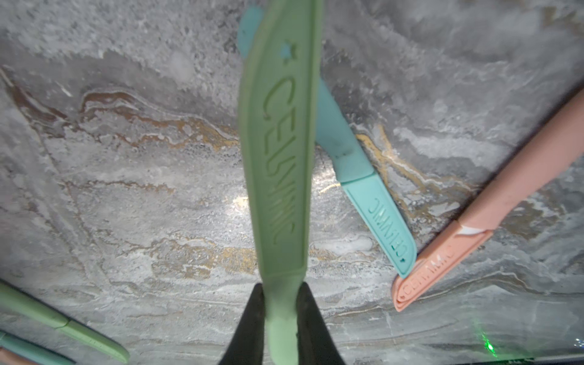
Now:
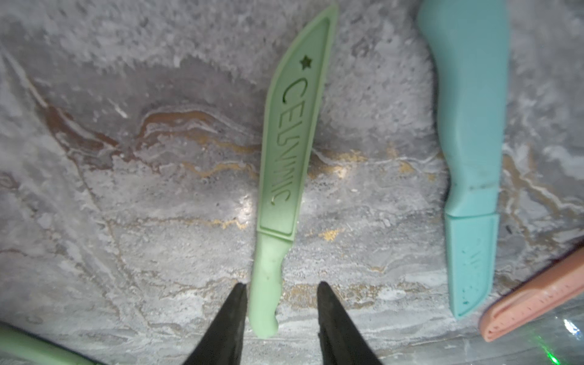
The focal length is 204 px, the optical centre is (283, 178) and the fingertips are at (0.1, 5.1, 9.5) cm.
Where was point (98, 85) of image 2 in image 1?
[47, 70]
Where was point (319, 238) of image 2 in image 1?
[234, 204]
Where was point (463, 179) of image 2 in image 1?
[328, 150]
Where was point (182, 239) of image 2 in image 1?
[126, 201]
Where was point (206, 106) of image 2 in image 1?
[127, 88]
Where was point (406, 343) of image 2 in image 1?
[333, 313]
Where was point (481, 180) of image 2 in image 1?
[339, 149]
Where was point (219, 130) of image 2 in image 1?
[139, 108]
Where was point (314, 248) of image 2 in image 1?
[233, 213]
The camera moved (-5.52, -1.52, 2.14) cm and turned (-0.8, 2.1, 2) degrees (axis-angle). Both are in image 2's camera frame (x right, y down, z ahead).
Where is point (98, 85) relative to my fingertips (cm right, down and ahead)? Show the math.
Same point in image 1: (47, 70)
Lens distortion: small
With the camera's turn undone = (47, 70) rotated by (0.8, -2.1, -2) degrees = (23, 70)
Parallax in x = 23 − 98 = -75 px
Pixels from centre = 23 − 283 = -260 px
Depth = (focal length × move right − pixels from centre × move ahead) ÷ parallax = (204 × (-5.52) − (-260) × 2.14) ÷ (-75) = (-1126.08 − (-556.4)) ÷ (-75) = -569.68 ÷ (-75) = 7.6 cm
Right of the camera ≈ -6.9 cm
Down from the camera ≈ -3.3 cm
From the fingertips = (right, down, depth) − fingertips = (-6.9, -3.3, 7.6) − (0.1, 5.1, 9.5) = (-7.0, -8.4, -1.9) cm
Between the fingers? no
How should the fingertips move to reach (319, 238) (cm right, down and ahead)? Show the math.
Same point in image 1: (234, 204)
Lens distortion: small
With the camera's turn undone = (234, 204) rotated by (0.8, -2.1, -2) degrees = (227, 203)
Parallax in x = 227 − 319 = -92 px
Pixels from centre = 227 − 283 = -56 px
Depth = (focal length × move right − pixels from centre × move ahead) ÷ parallax = (204 × (-5.52) − (-56) × 2.14) ÷ (-92) = (-1126.08 − (-119.84)) ÷ (-92) = -1006.24 ÷ (-92) = 10.9 cm
Right of the camera ≈ 2.0 cm
Down from the camera ≈ 3.0 cm
From the fingertips = (right, down, depth) − fingertips = (2.0, 3.0, 10.9) − (0.1, 5.1, 9.5) = (1.9, -2.1, 1.4) cm
Between the fingers? no
